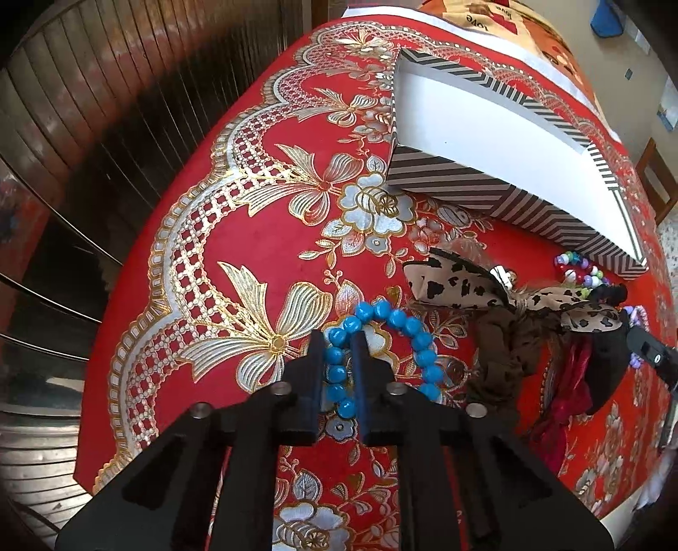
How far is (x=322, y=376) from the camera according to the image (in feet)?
0.30

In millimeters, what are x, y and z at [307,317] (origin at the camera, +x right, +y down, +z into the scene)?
(-15, 21, 135)

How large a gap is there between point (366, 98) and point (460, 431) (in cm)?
27.1

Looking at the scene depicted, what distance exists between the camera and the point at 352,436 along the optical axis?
4.45 inches

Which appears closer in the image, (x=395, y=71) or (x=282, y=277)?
(x=282, y=277)

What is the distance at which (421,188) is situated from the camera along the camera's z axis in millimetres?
158

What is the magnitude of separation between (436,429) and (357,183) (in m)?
0.15

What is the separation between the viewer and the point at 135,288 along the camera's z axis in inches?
5.30

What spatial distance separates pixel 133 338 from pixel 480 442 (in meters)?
0.18

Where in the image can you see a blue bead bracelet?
(405,329)

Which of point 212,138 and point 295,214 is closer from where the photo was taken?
point 295,214

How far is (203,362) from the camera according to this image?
0.401 feet

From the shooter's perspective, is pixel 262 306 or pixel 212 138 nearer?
pixel 262 306

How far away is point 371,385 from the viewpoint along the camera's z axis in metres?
0.09

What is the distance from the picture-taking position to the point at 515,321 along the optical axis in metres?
0.12

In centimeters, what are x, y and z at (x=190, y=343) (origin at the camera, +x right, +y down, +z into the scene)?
(-8.0, 3.6, 12.6)

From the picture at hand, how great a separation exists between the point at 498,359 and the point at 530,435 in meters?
0.08

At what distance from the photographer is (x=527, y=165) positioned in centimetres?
19.5

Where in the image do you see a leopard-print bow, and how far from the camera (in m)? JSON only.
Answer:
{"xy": [457, 284], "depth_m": 0.111}
